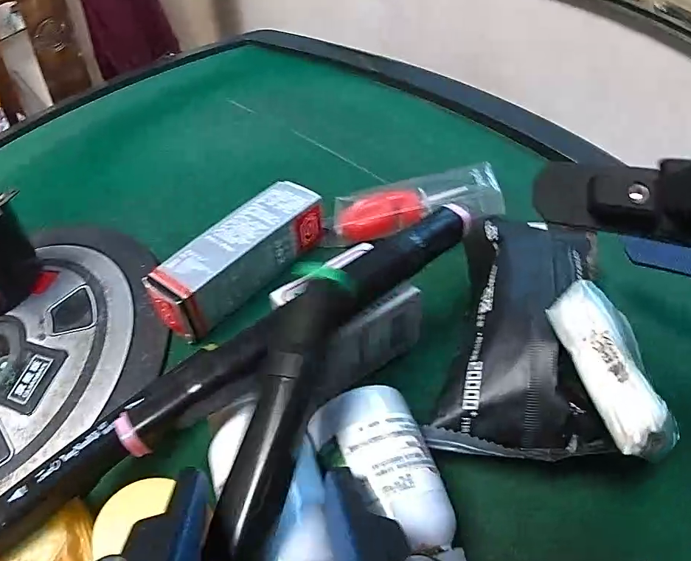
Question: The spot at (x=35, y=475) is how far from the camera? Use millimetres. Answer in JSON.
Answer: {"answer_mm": 113}

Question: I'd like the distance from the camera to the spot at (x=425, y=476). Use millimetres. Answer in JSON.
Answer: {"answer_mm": 121}

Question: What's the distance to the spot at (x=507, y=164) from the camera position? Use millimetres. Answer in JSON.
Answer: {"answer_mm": 310}

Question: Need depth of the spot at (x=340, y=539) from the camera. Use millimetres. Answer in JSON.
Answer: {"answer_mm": 88}

